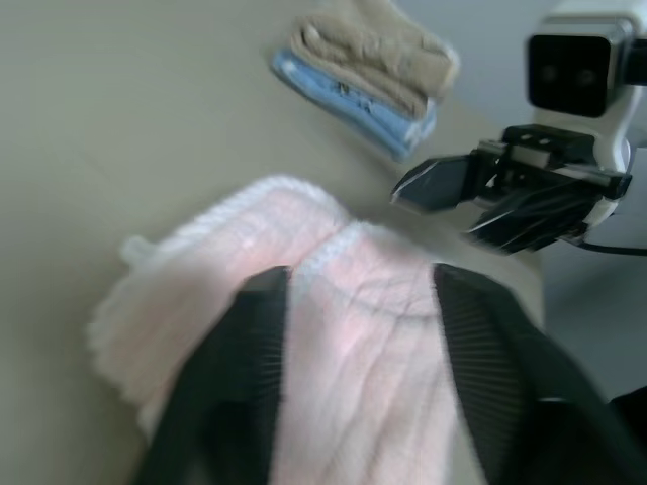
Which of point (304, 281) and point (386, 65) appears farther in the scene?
point (386, 65)

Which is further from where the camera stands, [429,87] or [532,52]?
[429,87]

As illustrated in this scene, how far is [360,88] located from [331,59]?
1.48 inches

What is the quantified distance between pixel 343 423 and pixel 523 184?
0.146 metres

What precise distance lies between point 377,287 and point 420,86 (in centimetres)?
22.1

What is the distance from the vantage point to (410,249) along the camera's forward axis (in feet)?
0.856

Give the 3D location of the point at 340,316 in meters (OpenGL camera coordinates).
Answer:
(0.008, -0.035, -0.195)

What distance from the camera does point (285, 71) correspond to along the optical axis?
0.377m

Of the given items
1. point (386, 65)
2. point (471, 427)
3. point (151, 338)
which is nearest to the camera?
point (471, 427)

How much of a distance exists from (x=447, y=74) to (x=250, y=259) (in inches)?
10.45

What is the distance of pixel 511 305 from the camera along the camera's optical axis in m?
0.075

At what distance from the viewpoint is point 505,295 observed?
0.078m

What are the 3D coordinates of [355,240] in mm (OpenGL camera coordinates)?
(18, 2, -231)

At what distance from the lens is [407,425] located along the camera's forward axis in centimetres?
18.3

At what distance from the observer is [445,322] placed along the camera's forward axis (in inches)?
3.90

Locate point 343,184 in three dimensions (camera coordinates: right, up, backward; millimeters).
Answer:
(15, 44, -296)

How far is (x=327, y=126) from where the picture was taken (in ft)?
1.158

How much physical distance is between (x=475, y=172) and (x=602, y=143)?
0.200 feet

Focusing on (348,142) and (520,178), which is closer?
(520,178)

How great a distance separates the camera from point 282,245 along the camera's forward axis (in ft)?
0.668

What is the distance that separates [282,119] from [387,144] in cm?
10.3

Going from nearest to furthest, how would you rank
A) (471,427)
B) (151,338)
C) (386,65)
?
1. (471,427)
2. (151,338)
3. (386,65)

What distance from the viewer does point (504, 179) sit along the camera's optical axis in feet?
0.691
